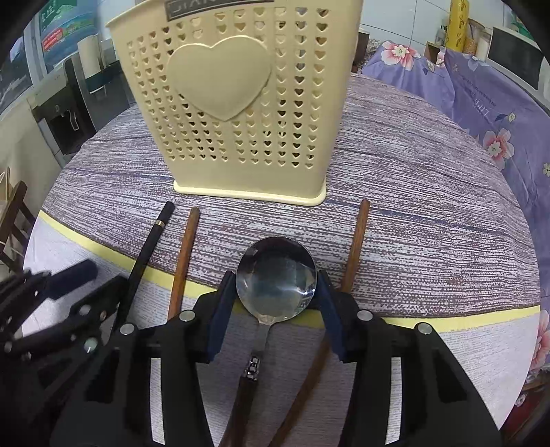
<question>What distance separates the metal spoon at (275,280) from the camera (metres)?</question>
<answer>around 0.108 m</answer>
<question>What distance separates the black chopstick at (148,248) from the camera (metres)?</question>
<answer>around 0.138 m</answer>
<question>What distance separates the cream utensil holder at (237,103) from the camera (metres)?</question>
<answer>around 0.100 m</answer>
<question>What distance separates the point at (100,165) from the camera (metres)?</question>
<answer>around 0.212 m</answer>
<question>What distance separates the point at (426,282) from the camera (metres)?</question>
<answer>around 0.120 m</answer>
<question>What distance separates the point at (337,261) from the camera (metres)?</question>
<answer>around 0.135 m</answer>
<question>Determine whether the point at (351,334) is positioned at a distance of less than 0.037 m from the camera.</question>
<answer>nope</answer>
